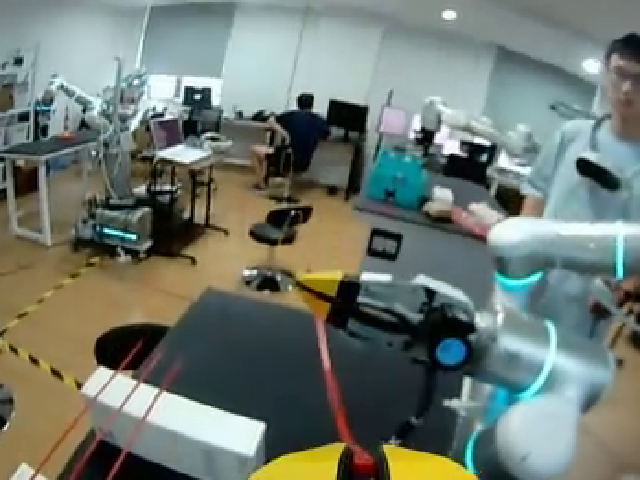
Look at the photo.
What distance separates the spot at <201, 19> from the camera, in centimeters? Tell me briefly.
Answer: The range from the camera to the spot at <201, 19> is 495.1 cm.
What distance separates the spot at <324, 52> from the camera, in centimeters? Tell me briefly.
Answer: The range from the camera to the spot at <324, 52> is 470.2 cm.
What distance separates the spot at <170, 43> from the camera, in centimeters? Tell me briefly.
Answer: The range from the camera to the spot at <170, 43> is 517.3 cm.
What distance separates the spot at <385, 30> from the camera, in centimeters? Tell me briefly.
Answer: The range from the camera to the spot at <385, 30> is 443.9 cm.
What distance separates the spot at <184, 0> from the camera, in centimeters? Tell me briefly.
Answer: The range from the camera to the spot at <184, 0> is 463.0 cm.
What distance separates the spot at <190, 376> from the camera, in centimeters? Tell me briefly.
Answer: The range from the camera to the spot at <190, 376> is 68.2 cm.
